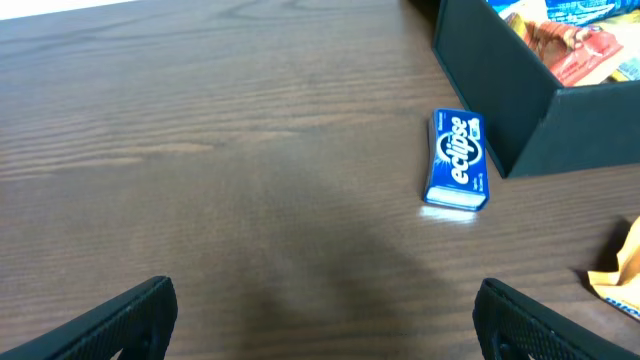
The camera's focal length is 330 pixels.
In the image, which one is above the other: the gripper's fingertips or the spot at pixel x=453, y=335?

the gripper's fingertips

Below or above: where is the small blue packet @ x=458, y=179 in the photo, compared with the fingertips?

above

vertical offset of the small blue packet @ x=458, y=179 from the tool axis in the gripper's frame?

down: 2.1 cm

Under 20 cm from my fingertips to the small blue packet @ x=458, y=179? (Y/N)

Y

